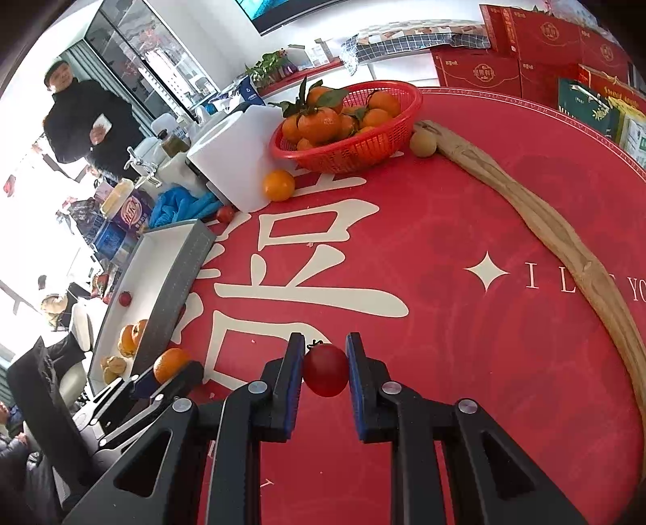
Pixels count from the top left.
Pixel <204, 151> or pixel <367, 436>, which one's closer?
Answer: pixel <367, 436>
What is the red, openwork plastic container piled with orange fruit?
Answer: A plastic basket
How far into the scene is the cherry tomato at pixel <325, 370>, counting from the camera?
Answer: ~10.4 cm
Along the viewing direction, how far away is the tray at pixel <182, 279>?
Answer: ~23.9 cm
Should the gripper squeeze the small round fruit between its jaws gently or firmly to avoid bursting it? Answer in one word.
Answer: Gently
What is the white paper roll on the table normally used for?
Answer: Wiping up spills
